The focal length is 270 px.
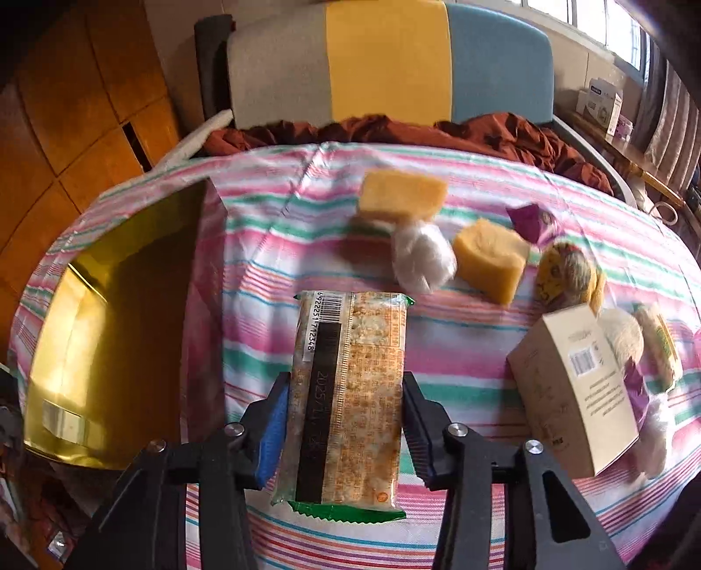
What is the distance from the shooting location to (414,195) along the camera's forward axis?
0.617 feet

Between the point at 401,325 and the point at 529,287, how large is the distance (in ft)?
0.51

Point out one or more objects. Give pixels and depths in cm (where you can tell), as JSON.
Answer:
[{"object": "tablecloth", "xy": [459, 350], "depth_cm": 16.6}, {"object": "carton", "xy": [573, 385]}, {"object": "long cracker packet", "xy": [350, 394], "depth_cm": 10.0}, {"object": "wrapped ball", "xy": [421, 255], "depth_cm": 17.5}]

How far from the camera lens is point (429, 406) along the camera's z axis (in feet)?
0.29

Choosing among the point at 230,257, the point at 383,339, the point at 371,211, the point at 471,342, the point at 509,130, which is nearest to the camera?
the point at 383,339

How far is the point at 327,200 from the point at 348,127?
17.4 centimetres

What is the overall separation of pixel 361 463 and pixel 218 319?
0.486 ft

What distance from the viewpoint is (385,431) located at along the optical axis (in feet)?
0.31

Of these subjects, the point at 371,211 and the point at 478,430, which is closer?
the point at 478,430

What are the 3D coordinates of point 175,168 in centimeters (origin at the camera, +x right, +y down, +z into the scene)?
(-33.5, -27.2, 40.2)

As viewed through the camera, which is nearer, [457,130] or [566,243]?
[566,243]

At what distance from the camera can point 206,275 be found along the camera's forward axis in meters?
0.18

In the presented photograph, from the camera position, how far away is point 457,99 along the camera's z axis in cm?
58.4

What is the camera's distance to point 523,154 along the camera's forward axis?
1.255 feet

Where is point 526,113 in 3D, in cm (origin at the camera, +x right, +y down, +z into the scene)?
(57.9, -61.3, 54.0)

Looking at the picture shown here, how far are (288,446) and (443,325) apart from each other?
130mm

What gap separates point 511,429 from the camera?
0.434 ft

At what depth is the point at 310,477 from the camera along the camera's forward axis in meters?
0.09
